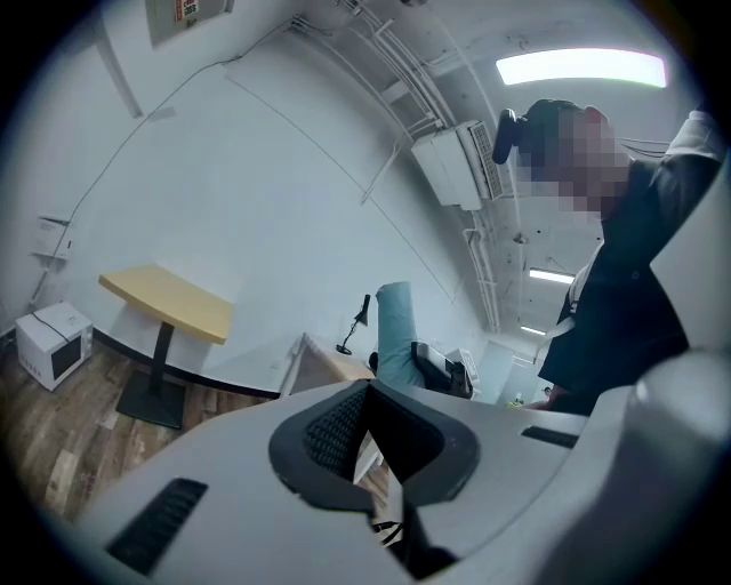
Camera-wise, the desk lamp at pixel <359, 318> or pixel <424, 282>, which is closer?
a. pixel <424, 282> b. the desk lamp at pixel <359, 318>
b
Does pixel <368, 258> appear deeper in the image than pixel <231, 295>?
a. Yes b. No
a
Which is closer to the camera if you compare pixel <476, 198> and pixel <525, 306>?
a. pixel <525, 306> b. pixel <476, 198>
b
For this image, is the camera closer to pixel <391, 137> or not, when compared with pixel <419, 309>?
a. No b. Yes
b
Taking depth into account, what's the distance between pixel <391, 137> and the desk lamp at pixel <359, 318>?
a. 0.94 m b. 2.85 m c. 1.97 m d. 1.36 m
c
